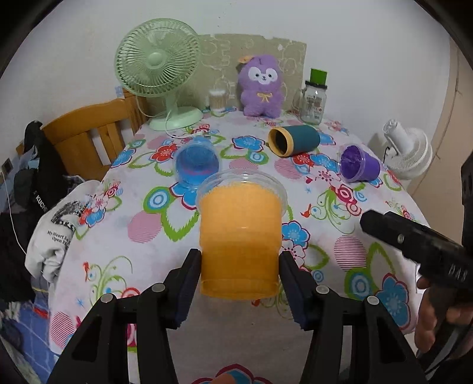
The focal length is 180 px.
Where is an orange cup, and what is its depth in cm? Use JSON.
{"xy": [239, 236], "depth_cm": 10.6}
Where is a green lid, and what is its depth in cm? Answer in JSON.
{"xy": [319, 76], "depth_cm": 39.4}
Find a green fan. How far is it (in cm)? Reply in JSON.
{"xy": [158, 68], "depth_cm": 29.4}
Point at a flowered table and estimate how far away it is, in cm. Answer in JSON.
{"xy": [349, 251], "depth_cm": 20.8}
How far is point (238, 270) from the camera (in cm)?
10.0
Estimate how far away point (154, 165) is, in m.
0.333
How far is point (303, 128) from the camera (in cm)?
34.4
